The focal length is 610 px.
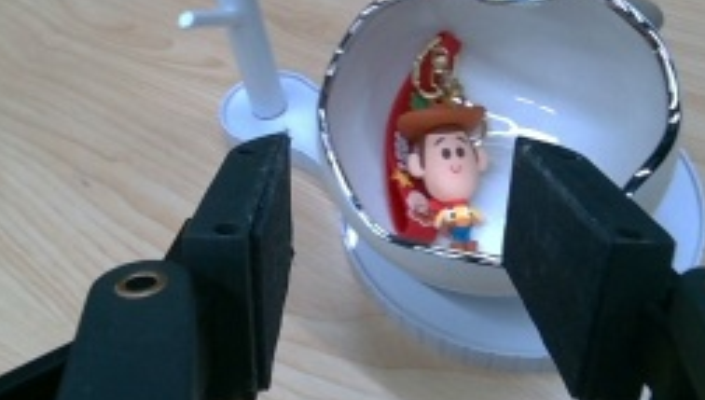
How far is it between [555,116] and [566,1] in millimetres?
66

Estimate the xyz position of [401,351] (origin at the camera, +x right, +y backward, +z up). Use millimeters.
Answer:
(21, -266, -65)

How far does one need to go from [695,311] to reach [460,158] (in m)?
0.201

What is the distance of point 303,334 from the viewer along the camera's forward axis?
0.277 m

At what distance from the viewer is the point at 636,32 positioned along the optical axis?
21.8 cm

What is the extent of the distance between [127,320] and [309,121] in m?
0.280

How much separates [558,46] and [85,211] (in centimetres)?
26.2

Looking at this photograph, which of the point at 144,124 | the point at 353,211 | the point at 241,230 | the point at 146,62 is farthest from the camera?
the point at 146,62

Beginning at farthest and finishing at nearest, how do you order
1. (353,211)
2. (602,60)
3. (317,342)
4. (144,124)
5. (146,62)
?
1. (146,62)
2. (144,124)
3. (317,342)
4. (602,60)
5. (353,211)

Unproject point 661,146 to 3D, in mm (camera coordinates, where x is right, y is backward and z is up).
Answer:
(102, -200, 18)

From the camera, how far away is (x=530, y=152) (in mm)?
100

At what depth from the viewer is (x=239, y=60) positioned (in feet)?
1.020

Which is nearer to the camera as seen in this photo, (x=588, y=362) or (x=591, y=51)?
(x=588, y=362)

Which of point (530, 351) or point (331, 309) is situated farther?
point (331, 309)

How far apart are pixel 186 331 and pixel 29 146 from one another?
1.198ft

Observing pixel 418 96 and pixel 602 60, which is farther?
pixel 418 96

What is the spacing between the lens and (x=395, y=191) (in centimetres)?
27.2

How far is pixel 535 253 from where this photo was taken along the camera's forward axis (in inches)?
3.83

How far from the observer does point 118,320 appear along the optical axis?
2.58 inches

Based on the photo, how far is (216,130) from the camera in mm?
362

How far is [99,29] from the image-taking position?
441 millimetres

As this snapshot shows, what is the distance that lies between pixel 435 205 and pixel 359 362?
2.97 inches

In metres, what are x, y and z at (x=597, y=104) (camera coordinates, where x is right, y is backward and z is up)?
(0.109, -0.267, 0.042)
